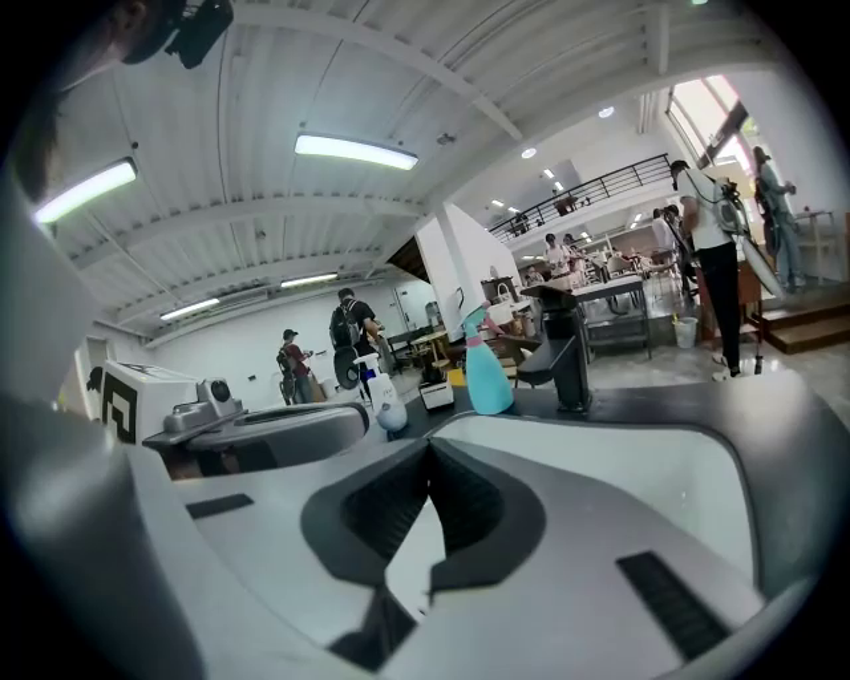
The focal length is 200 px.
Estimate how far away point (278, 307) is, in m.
4.096
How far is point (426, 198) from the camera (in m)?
2.963
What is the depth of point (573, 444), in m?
0.230
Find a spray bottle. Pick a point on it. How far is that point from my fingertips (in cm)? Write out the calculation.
Where the fingertips would meet: pixel (415, 433), depth ≈ 10.7 cm
Spray bottle: pixel (488, 368), depth ≈ 37.8 cm
Forward = object depth − fingertip depth = 37.8 − 10.7 = 27.1 cm
Right of the fingertips ≈ 12.3 cm
Down from the fingertips ≈ 0.4 cm
Distance = √(forward² + right² + down²) = √(27.1² + 12.3² + 0.4²) = 29.8 cm
